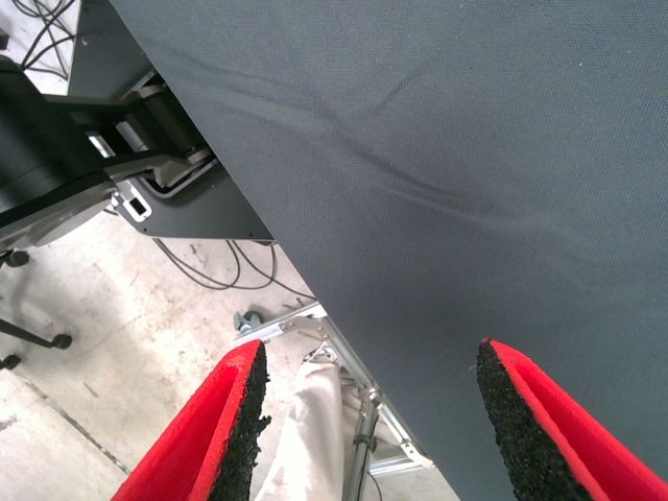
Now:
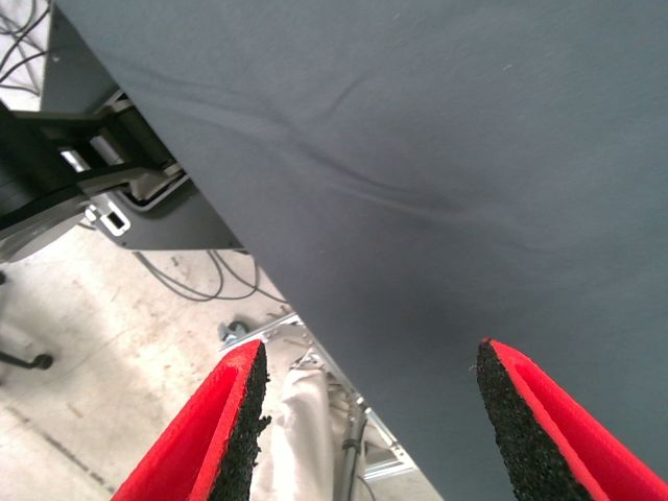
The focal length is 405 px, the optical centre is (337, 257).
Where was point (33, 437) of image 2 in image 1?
[51, 414]
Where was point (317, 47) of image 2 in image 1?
[372, 37]
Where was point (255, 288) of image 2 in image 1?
[271, 279]
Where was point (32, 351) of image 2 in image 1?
[52, 330]
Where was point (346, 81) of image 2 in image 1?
[400, 75]
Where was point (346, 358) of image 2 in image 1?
[378, 364]
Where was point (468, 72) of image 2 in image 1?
[535, 69]
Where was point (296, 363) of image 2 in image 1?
[310, 356]
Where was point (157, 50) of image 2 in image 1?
[200, 36]
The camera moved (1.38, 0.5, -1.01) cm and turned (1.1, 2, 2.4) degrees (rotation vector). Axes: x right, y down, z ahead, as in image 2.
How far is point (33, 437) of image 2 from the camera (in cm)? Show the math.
Same point in image 1: (51, 414)
Lens distortion: small
With the camera's turn undone = (51, 414) rotated by (-1.1, -2, -2.4) degrees = (34, 440)
Disparity in y = 440 - 437 = 3 px, too small to triangulate
Depth by eye ≈ 197.0 cm
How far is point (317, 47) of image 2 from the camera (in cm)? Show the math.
Same point in image 1: (372, 37)
Lens distortion: small
With the camera's turn undone = (372, 37) rotated by (-1.1, -2, -2.4) degrees = (349, 46)
Disparity in x = 349 - 317 = 32 px
Pixels from centre = 349 - 337 = 12 px
Depth = (focal length * move right - pixels from centre * move ahead) / disparity = (405 * 1.38 - 12 * (-1.01)) / 32 = (558.9 - (-12.12)) / 32 = 571.02 / 32 = 17.8 cm
